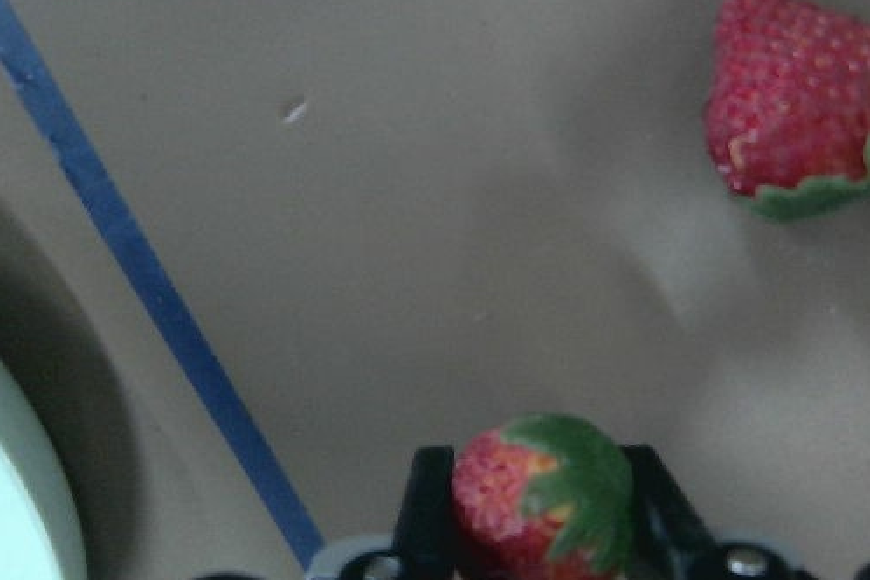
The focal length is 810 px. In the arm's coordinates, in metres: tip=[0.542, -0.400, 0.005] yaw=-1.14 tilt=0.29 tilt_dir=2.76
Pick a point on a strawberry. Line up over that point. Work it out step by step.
Strawberry: at (818, 121)
Going straight down, the gripper lands at: (536, 495)
Gap right in the image ~ 0.041 m
Gap up in the image ~ 0.080 m
Image right, in the arm's axes = (cos(yaw), sin(yaw)) = (cos(-1.14), sin(-1.14)) = (0.418, -0.909)
Image up, in the arm's axes = (-sin(yaw), cos(yaw)) = (0.909, 0.418)
Move = gap right * image right + gap up * image up = 0.041 * (0.418, -0.909) + 0.080 * (0.909, 0.418) = (0.090, -0.004) m
Target = tip + move = (0.542, -0.400) + (0.090, -0.004) = (0.632, -0.404) m
Length of the move = sqrt(0.090**2 + (-0.004)**2) = 0.090 m
Already lined up (within 0.02 m)? 0.090 >= 0.02, so no
